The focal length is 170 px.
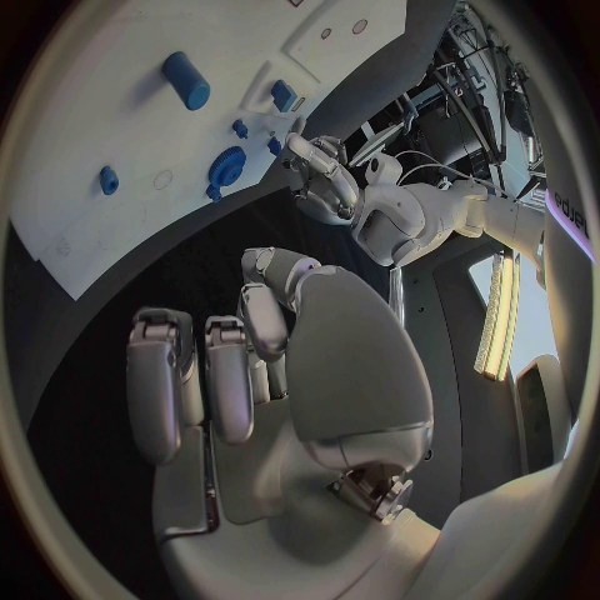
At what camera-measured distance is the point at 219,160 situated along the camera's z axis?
0.181 metres

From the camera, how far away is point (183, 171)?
149 mm

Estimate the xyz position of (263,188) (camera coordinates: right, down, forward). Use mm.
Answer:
(-90, -249, 425)

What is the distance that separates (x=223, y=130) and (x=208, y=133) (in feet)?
0.069

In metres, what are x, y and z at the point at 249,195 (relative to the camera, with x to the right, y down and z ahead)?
(-0.120, -0.216, 0.395)

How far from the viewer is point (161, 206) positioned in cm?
16.2

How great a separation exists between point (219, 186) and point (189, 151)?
8.7 centimetres

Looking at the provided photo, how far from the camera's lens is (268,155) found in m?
0.283

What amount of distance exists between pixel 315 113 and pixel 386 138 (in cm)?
144.3

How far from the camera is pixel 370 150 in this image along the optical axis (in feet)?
4.071

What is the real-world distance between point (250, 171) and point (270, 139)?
2.89 inches

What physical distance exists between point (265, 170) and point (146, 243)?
269 mm

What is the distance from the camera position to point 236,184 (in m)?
0.288

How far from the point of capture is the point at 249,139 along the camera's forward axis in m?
0.197

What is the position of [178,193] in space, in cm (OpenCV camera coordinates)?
(-15.2, -11.1, 17.1)

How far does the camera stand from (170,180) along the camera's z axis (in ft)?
0.467

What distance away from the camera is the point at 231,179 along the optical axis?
0.217 metres
